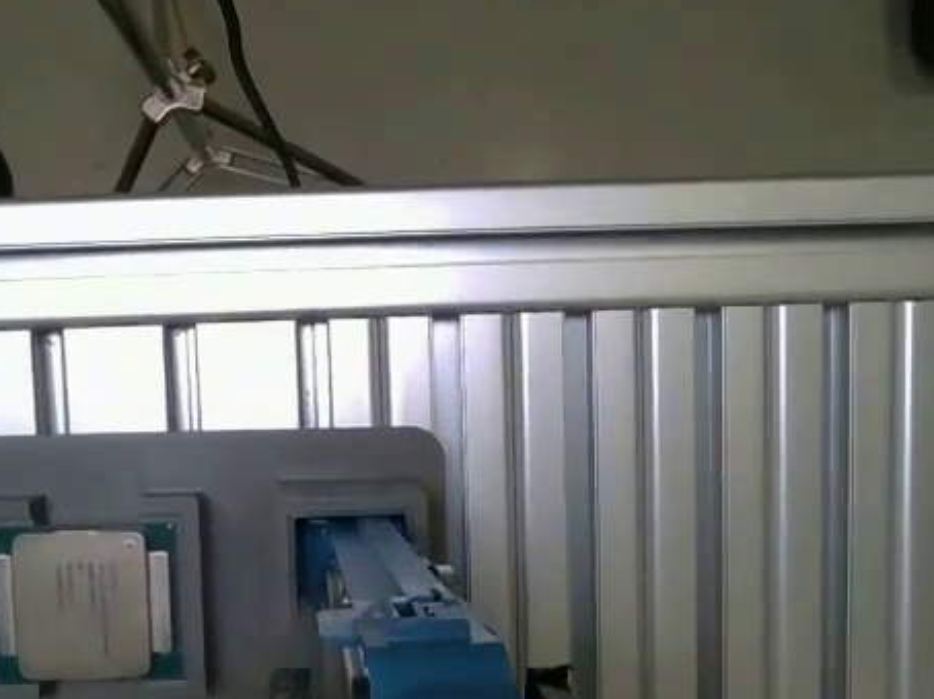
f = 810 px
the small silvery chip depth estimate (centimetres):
22.2
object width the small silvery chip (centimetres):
3.7
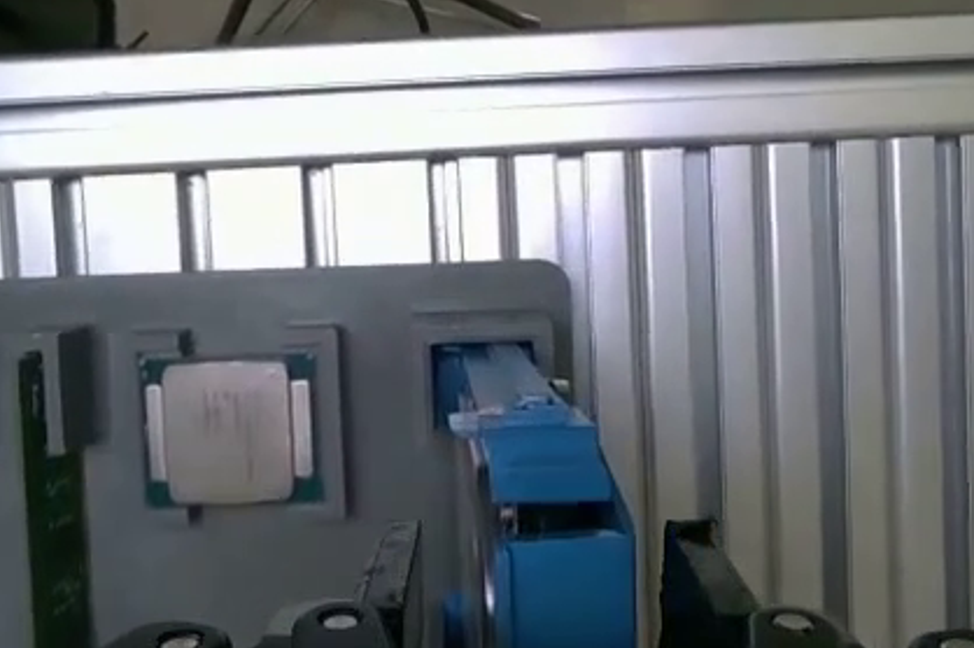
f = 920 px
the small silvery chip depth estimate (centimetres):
26.8
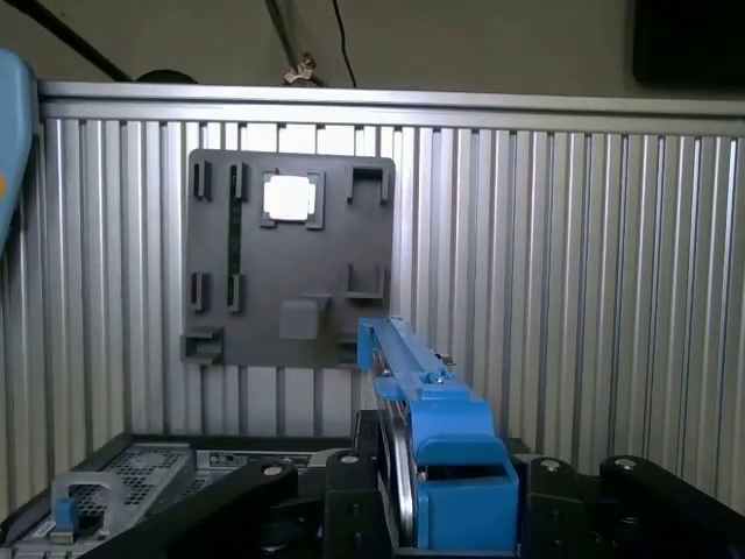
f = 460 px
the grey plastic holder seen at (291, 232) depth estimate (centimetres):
46.0
